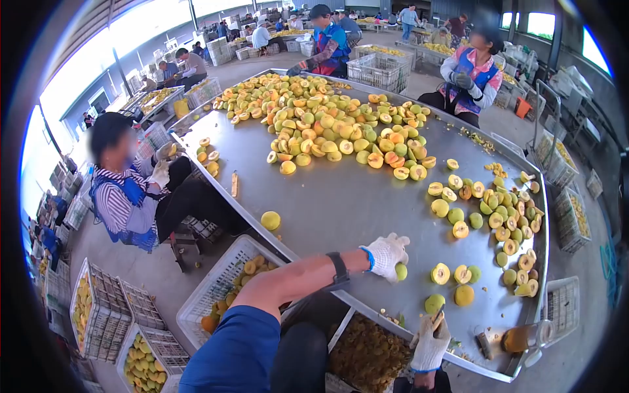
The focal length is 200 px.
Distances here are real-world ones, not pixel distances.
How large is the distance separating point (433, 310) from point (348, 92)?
4.391 ft

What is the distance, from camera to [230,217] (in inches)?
41.56

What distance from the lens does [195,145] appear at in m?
0.994

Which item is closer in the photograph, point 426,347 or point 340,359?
point 426,347

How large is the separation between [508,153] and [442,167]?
23.42 inches

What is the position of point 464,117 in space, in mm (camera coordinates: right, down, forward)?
(1006, -610, 1144)

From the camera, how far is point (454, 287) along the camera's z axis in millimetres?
479

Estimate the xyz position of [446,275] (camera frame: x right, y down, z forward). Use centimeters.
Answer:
(34.0, 21.7, 47.9)

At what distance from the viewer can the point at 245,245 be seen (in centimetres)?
81.4

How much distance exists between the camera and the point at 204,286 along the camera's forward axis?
0.665 meters

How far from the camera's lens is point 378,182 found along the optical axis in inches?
29.28

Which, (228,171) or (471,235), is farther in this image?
(228,171)

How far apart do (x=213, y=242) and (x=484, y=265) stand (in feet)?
4.464

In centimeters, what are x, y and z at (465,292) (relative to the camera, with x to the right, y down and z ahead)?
(39.6, 26.8, 44.0)

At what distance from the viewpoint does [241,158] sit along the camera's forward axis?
89.6 cm

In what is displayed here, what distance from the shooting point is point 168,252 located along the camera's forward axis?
1032 millimetres

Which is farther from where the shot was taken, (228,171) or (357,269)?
(228,171)

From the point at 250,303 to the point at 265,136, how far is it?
874mm

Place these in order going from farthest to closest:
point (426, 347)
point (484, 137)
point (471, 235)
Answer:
point (484, 137)
point (471, 235)
point (426, 347)

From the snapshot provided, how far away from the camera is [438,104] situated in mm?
1244

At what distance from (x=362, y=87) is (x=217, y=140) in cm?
101.2

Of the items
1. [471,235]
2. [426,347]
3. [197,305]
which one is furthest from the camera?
[197,305]

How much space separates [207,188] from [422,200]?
99.2cm
